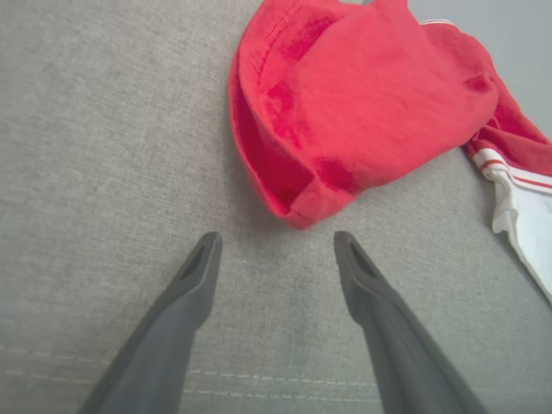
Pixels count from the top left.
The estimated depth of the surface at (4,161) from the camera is 3.4 inches.
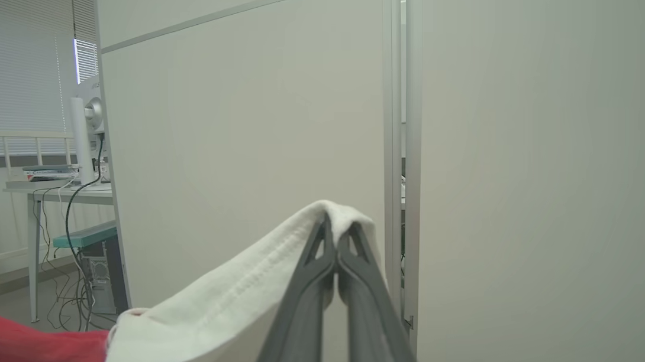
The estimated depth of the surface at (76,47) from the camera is 80.5 inches.
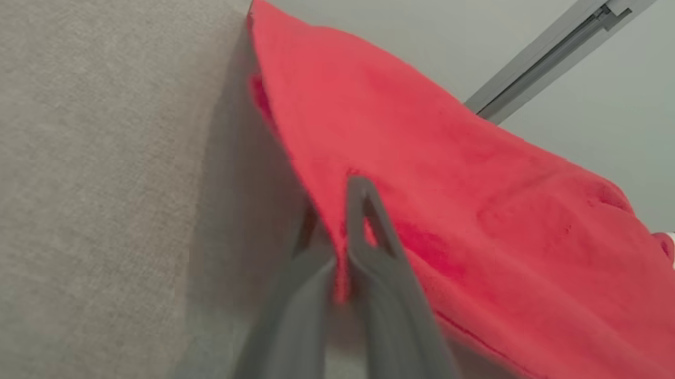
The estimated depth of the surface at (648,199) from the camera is 27.9 inches.
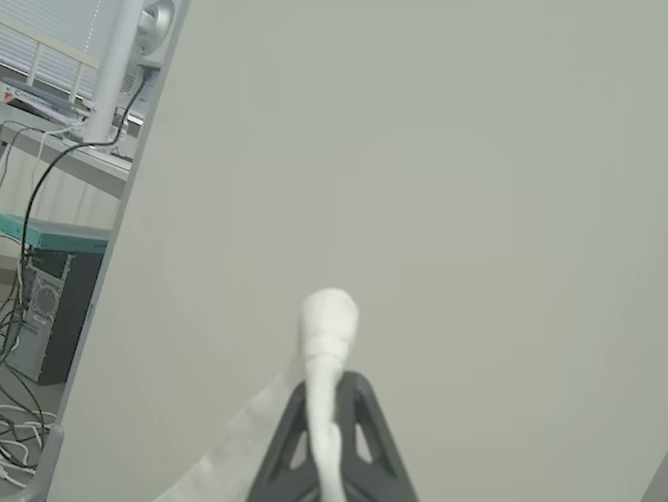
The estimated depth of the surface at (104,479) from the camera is 36.3 inches.
